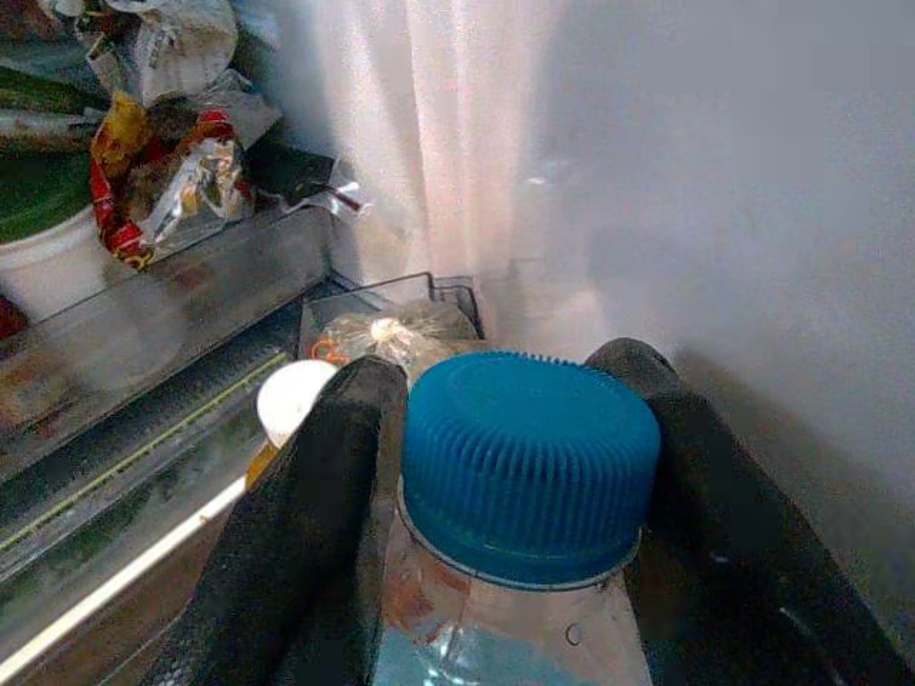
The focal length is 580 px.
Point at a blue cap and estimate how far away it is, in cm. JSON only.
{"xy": [529, 465], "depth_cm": 6.5}
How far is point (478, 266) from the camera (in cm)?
35.4
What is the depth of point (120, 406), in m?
0.441
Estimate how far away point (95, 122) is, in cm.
38.6
